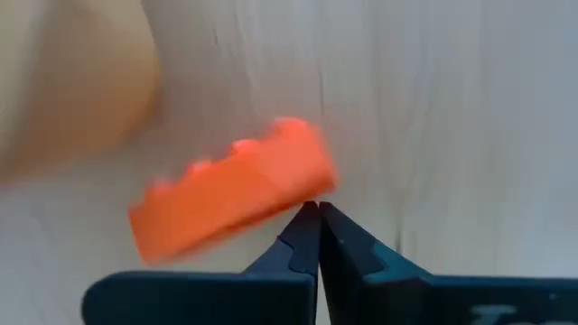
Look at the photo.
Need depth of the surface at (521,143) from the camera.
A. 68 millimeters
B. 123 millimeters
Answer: B
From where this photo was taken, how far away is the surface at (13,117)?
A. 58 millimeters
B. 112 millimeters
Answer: B
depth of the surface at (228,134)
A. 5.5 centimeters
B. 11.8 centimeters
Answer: B
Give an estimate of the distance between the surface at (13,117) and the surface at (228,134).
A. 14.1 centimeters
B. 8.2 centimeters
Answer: B
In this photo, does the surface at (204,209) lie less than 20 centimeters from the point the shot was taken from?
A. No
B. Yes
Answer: B
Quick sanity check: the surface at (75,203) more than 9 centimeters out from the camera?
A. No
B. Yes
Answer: B
